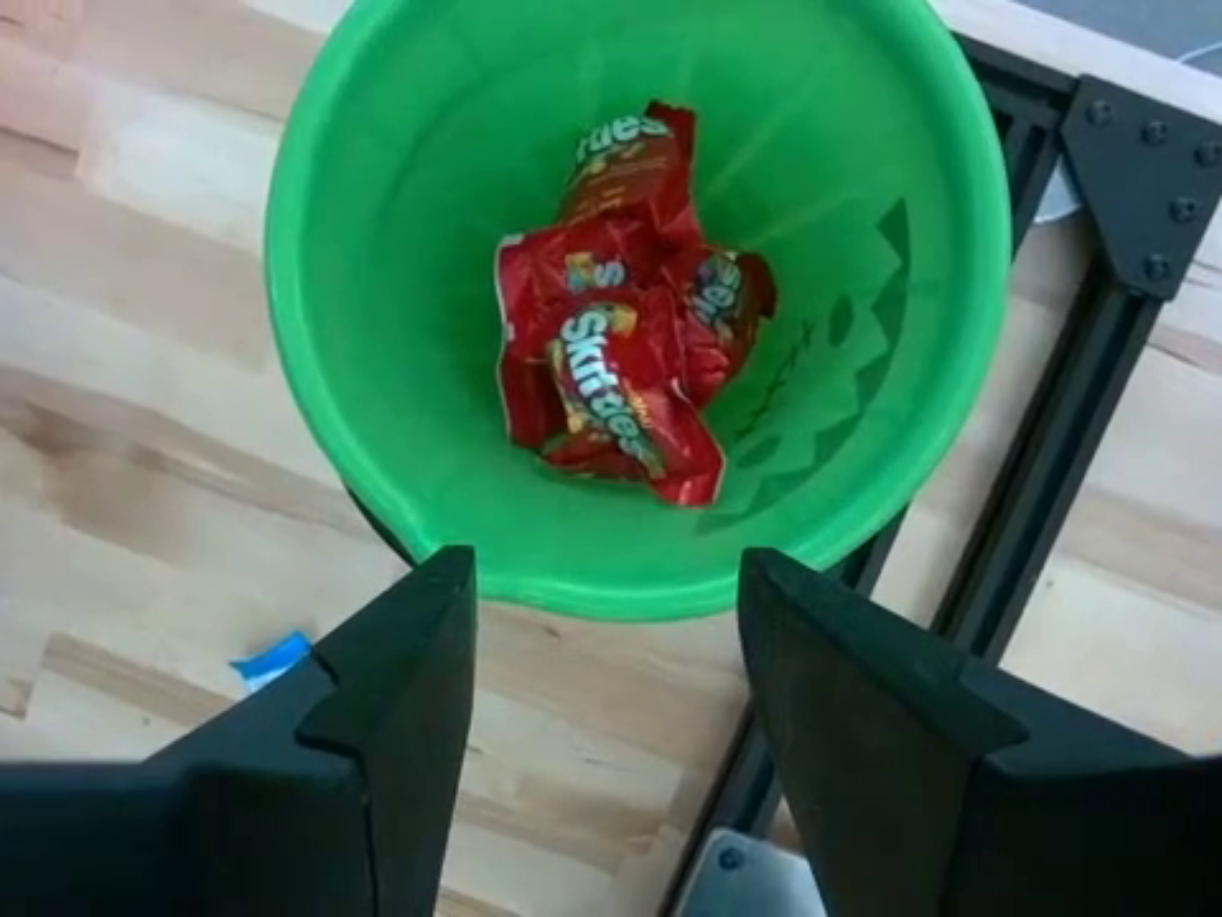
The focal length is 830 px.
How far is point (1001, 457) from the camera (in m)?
0.32
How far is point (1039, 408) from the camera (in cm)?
30.9
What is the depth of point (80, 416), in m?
0.34
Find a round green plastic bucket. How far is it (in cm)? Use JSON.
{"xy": [456, 90], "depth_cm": 22.5}
